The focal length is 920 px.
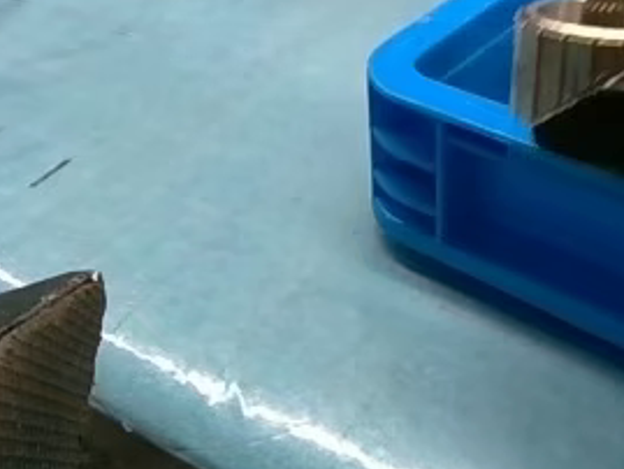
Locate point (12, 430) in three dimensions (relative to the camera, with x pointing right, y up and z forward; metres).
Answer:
(-0.026, -0.017, 0.081)

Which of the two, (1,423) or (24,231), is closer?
(1,423)

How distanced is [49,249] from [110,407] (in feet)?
0.240

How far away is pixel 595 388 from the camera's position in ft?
0.849

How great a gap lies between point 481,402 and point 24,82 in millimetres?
268

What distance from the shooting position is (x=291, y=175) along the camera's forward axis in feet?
1.167

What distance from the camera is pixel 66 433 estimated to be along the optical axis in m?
0.096

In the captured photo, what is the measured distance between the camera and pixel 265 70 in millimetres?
418

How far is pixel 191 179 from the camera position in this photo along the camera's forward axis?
0.357m

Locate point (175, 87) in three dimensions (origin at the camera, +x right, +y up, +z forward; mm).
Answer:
(-60, 66, 411)

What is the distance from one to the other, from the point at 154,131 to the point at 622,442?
0.737 ft

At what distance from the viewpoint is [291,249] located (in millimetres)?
321

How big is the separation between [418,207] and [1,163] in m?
0.184

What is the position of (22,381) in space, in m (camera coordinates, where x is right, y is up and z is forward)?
(-0.026, -0.013, 0.084)

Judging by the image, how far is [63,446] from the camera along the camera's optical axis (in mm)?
95

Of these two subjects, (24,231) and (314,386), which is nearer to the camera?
(314,386)

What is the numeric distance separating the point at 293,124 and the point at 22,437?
0.306 metres

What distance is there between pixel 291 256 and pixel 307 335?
0.038 meters

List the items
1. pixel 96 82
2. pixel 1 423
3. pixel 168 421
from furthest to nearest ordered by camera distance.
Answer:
pixel 96 82, pixel 168 421, pixel 1 423

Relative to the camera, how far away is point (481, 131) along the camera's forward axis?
24.2cm

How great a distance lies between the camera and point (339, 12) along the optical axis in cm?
45.7

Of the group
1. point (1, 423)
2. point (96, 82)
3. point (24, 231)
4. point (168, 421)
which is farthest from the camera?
point (96, 82)
